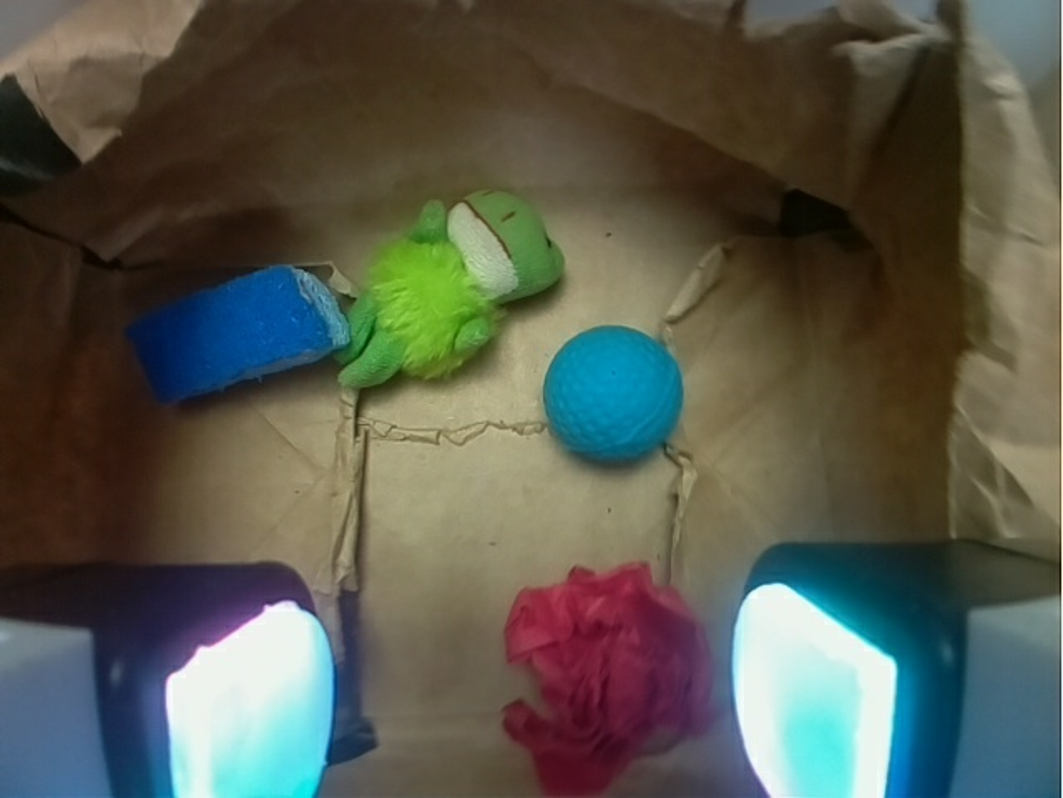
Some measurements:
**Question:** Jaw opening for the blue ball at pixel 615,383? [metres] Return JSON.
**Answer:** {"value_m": 0.039}

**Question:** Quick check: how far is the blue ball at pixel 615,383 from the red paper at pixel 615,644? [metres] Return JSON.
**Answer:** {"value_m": 0.069}

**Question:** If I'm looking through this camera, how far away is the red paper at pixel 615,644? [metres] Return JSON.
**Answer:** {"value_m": 0.141}

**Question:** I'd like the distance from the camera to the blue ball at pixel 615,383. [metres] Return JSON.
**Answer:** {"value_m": 0.150}

